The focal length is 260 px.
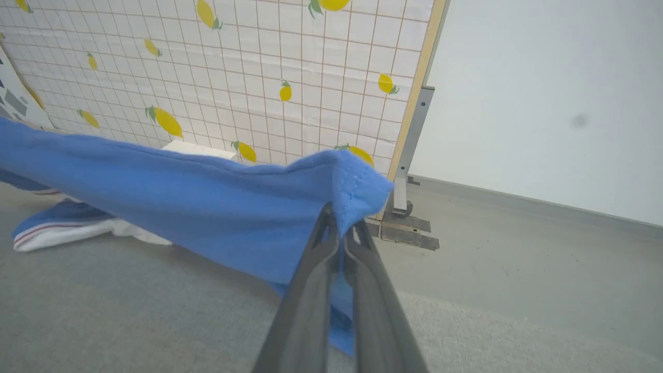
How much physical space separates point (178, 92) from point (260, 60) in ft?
0.83

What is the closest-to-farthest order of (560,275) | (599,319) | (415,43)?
(415,43), (599,319), (560,275)

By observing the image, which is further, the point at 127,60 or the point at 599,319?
the point at 127,60

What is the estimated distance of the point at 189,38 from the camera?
1.760 ft

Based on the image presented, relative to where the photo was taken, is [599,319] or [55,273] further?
[599,319]

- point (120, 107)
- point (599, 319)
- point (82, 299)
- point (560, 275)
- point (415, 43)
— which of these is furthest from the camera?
point (120, 107)

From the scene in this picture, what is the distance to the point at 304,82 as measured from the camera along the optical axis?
1.757ft

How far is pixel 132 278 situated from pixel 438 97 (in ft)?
2.19

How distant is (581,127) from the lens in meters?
0.59

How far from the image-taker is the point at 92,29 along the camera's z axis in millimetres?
575

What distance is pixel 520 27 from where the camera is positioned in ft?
1.65

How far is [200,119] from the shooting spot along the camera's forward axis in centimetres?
66.5

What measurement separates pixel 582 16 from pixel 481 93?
0.721ft

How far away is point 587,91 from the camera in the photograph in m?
0.54

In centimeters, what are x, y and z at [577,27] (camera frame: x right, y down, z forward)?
(49.3, -31.8, 47.8)

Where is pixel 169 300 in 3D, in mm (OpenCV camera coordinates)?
(-124, 88, 193)

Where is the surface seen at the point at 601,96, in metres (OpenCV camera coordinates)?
(0.606, -0.202, 0.539)

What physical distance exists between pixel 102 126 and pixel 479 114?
1.10 metres

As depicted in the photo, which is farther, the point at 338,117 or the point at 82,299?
the point at 338,117

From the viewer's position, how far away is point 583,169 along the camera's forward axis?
0.65m

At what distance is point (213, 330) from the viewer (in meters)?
0.18

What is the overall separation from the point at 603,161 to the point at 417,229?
50.2 centimetres

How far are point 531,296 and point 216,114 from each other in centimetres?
85.4
